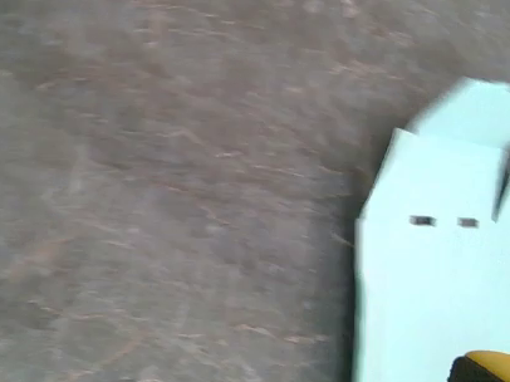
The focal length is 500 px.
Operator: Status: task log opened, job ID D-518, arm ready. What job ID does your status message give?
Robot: D-518
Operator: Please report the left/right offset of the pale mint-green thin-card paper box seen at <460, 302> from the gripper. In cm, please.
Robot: right by 15.2 cm
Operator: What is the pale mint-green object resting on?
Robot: A brownish-grey, marbled surface
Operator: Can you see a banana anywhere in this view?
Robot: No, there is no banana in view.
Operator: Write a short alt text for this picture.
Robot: A blurry view from above of a pale mint-green card box at the right of a mottled grey-brown surface.
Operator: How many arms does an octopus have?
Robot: Eight
